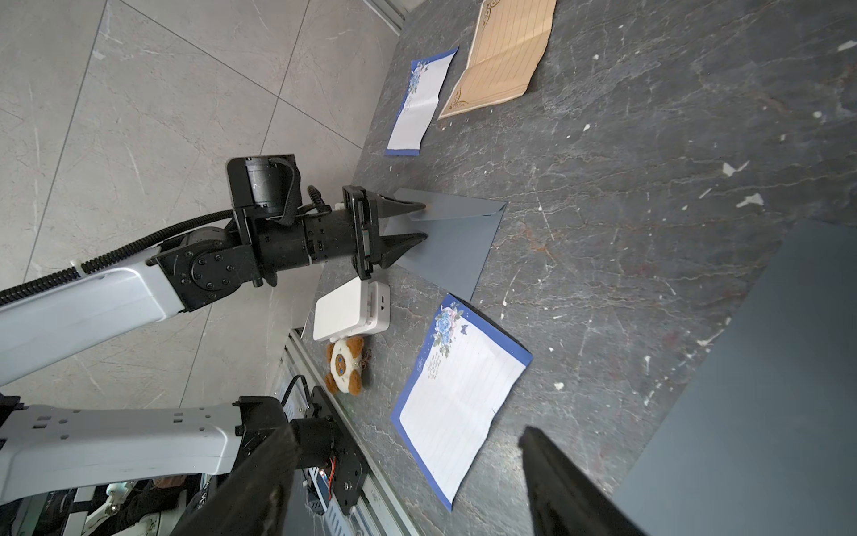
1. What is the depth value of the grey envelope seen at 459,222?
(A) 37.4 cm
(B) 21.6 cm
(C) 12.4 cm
A
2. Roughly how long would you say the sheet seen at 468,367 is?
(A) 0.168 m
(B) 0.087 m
A
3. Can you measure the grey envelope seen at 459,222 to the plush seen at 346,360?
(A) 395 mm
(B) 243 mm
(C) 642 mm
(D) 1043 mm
B
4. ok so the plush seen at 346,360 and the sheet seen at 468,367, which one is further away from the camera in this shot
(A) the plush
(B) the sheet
A
